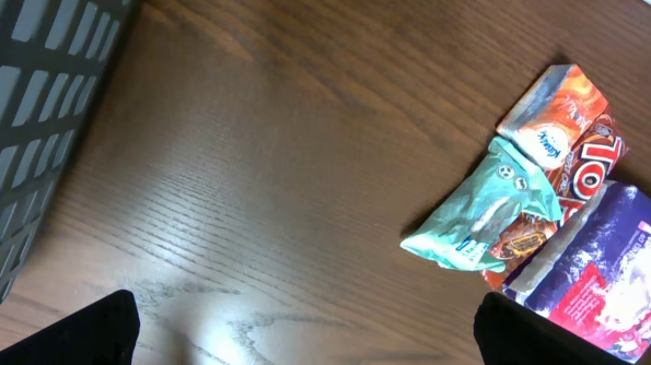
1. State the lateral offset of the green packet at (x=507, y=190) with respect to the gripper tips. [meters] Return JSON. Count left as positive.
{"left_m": -0.162}
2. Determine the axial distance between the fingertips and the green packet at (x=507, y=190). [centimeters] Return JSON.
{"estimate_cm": 18.1}
